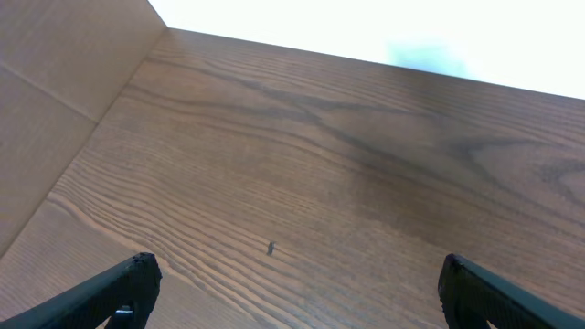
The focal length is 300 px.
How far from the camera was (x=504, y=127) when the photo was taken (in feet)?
1.09

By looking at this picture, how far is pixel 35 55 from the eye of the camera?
38.0 centimetres

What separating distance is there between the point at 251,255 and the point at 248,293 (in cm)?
4.0

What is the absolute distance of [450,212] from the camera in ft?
1.01

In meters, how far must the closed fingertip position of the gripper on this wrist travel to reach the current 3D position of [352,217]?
0.24

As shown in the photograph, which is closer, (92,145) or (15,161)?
(15,161)

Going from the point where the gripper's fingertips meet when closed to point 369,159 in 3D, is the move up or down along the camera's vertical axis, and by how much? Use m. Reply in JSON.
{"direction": "up", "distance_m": 0.041}

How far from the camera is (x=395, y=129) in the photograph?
0.36 metres

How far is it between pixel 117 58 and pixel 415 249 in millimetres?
515

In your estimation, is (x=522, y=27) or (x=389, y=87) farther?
(x=389, y=87)

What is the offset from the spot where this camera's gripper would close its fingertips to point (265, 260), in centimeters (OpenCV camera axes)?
(-3.2, 7.2, 23.6)

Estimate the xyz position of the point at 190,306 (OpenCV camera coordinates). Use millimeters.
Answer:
(-116, 157, 328)

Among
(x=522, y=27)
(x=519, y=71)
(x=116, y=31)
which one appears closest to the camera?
(x=522, y=27)

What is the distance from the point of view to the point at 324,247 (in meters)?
0.32

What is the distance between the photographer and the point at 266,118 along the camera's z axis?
1.345ft

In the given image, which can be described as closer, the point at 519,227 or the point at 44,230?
the point at 519,227

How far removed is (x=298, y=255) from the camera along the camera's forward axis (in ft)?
1.07

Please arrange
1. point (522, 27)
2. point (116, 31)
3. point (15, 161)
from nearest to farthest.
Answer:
point (522, 27) < point (15, 161) < point (116, 31)

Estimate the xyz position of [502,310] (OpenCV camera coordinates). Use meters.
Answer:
(0.045, 0.031, 0.063)

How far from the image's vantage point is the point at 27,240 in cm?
41.6

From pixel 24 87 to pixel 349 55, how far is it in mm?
431

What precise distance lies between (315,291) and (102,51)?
464 millimetres

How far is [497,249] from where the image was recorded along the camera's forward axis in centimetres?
28.5

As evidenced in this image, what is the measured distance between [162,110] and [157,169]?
0.340 feet

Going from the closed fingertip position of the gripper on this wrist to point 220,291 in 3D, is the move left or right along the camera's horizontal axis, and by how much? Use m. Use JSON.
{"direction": "left", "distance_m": 0.081}

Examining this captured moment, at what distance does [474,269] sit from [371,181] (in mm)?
265

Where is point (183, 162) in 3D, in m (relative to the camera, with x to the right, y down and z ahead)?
(-0.155, -0.004, 0.411)
